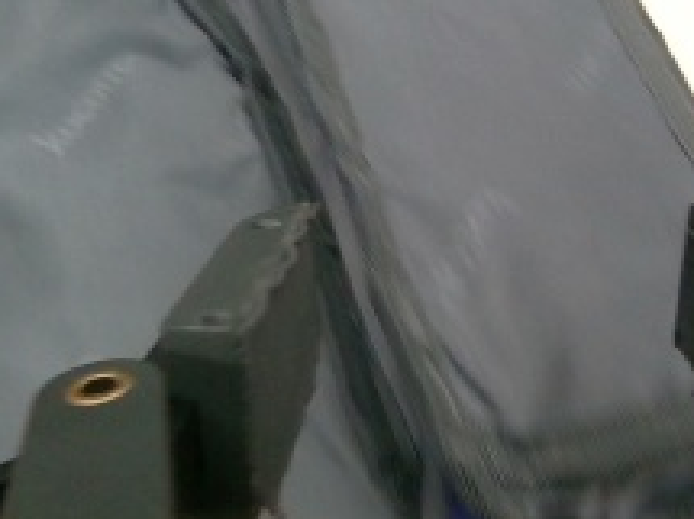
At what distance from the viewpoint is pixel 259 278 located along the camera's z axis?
0.264 feet

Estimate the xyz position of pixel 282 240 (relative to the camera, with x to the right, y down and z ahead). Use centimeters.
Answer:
(-0.8, -0.3, 9.0)

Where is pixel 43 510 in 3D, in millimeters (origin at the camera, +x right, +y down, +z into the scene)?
(-22, 19, 56)

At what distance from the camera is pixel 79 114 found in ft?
0.692

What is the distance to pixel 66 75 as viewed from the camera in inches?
8.52

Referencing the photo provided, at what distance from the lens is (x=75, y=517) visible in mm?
56

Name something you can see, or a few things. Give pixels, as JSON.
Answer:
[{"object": "lid", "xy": [521, 156]}]

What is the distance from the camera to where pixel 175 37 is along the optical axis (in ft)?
0.711

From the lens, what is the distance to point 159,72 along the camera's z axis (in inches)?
8.40

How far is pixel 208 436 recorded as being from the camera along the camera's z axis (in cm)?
7.3

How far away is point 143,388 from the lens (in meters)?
0.069
